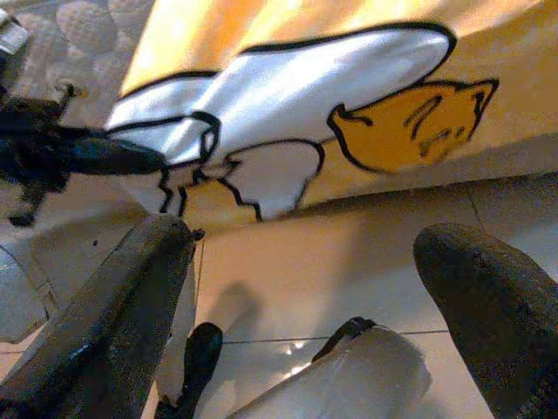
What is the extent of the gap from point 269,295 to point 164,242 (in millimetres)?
628

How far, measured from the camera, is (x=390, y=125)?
0.320 m

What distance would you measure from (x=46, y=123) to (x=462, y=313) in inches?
10.11

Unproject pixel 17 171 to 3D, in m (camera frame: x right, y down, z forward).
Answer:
(-0.173, -0.024, 0.237)

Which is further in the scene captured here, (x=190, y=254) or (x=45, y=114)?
(x=45, y=114)

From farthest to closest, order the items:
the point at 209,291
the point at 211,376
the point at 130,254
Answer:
1. the point at 209,291
2. the point at 211,376
3. the point at 130,254

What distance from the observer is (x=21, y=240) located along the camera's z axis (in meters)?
0.282

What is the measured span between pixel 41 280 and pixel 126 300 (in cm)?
28.5

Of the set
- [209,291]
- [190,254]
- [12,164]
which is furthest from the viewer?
[209,291]

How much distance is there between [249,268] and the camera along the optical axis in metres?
0.726

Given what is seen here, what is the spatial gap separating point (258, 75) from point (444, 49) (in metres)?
0.138

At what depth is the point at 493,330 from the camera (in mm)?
72

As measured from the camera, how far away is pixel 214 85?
0.259 metres

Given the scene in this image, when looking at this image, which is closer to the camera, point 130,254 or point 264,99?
point 130,254

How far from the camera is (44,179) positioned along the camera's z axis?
246 millimetres

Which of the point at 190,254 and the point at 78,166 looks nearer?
the point at 190,254

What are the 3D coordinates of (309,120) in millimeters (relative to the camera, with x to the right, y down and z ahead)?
(26, -69, 286)

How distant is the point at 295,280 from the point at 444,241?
61.9 cm

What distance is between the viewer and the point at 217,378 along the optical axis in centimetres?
63.7

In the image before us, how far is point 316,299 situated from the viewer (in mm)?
667

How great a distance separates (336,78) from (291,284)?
1.618ft

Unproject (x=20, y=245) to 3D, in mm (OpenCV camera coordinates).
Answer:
(-202, 30, 281)

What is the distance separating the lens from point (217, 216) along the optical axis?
1.182ft
